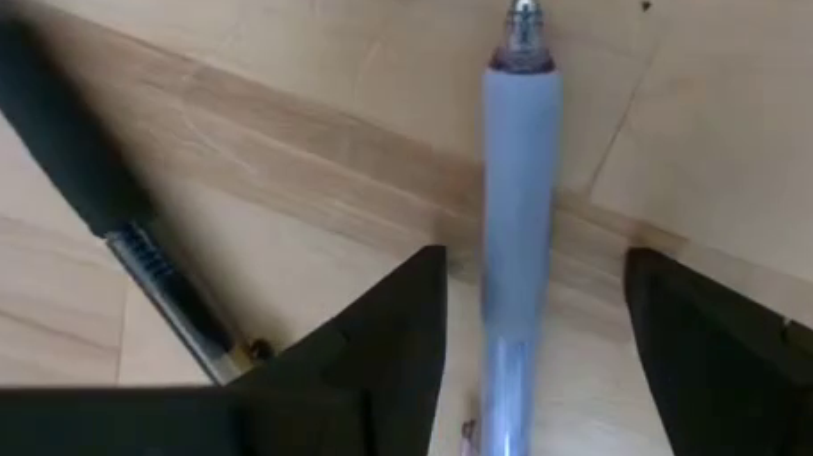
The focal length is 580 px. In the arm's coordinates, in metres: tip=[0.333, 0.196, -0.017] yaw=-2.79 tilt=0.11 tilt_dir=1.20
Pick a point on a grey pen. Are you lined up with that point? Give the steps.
Grey pen: at (519, 186)
Spot straight below the gripper: (535, 267)
Gap right in the picture ≈ -0.004 m
Gap up in the picture ≈ 0.025 m
Picture right, in the arm's axes = (cos(yaw), sin(yaw)) = (cos(-2.79), sin(-2.79)) = (-0.939, -0.344)
Picture up, in the arm's axes = (-sin(yaw), cos(yaw)) = (0.344, -0.939)
Move = gap right * picture right + gap up * picture up = -0.004 * (-0.939, -0.344) + 0.025 * (0.344, -0.939) = (0.012, -0.022) m
Goal = tip + move = (0.333, 0.196) + (0.012, -0.022) = (0.345, 0.174) m
Distance to move = sqrt(0.012^2 + (-0.022)^2) = 0.025 m
Lined up (within 0.02 m)? 0.025 >= 0.02, so no
